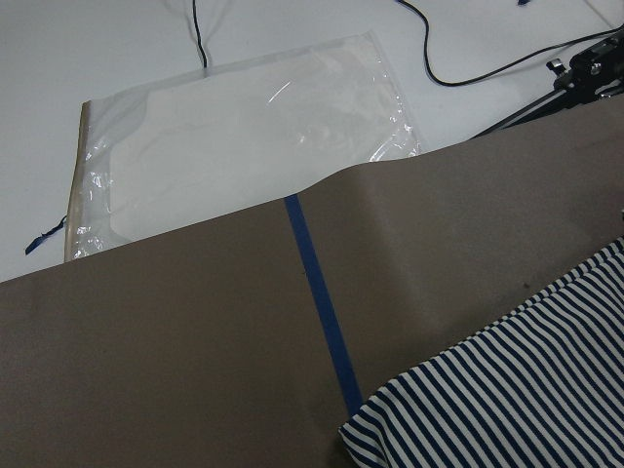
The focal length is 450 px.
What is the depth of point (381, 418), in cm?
23.2
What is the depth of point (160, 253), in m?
0.321
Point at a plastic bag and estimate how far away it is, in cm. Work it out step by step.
Pixel: (185, 150)
Endpoints: (73, 182), (395, 87)
Apparent size = √((395 - 73)² + (182 - 87)²) = 336 px
Real size ≈ 37.3 cm
Depth = focal length · real size / apparent size = 450 · 37.3 / 336 = 50.0 cm
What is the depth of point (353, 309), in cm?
28.3
